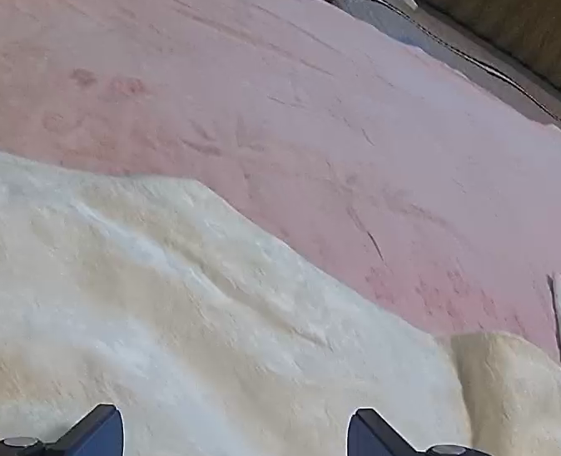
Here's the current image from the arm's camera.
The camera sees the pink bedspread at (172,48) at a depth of 44.6 centimeters.
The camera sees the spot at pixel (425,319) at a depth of 35.4 centimeters.
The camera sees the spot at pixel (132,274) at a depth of 24.1 centimeters.
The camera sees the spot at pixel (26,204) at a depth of 22.7 centimeters.
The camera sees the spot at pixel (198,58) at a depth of 45.3 centimeters.
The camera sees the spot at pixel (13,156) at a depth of 27.5 centimeters.
